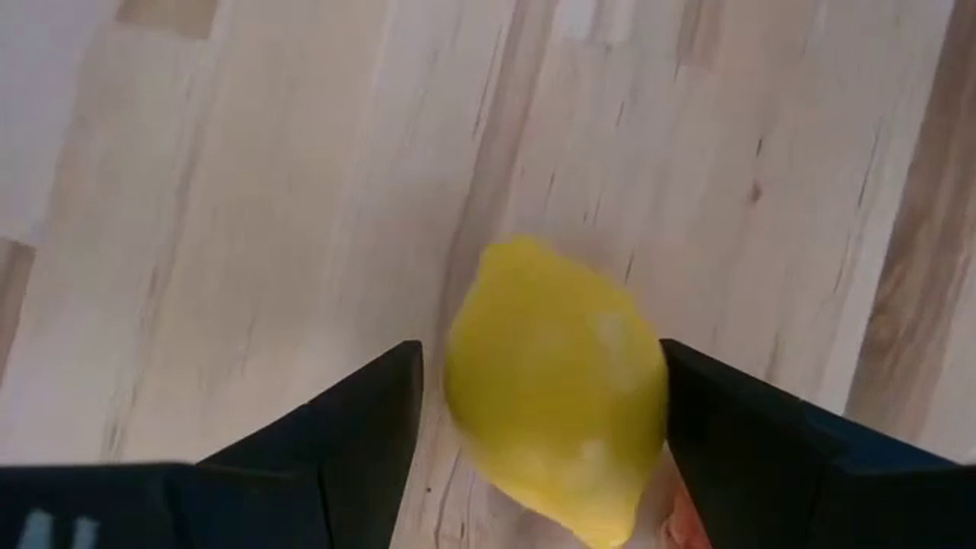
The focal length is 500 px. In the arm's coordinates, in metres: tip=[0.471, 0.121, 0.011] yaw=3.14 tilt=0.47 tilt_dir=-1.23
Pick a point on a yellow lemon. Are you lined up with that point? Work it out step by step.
Yellow lemon: pixel (557, 382)
Going straight down, the gripper lands at: (543, 361)
Gap right in the image ≈ 0.004 m
Gap up in the image ≈ -0.002 m
Image right, in the arm's axes = (cos(yaw), sin(yaw)) = (cos(3.14), sin(3.14)) = (-1.000, 0.002)
Image up, in the arm's axes = (-sin(yaw), cos(yaw)) = (-0.002, -1.000)
Move = gap right * image right + gap up * image up = 0.004 * (-1.000, 0.002) + (-0.002) * (-0.002, -1.000) = (-0.004, 0.002) m
Target = tip + move = (0.471, 0.121) + (-0.004, 0.002) = (0.467, 0.123) m
Length of the move = sqrt((-0.004)^2 + 0.002^2) = 0.004 m
Lined up (within 0.02 m)? 0.004 < 0.02, so yes
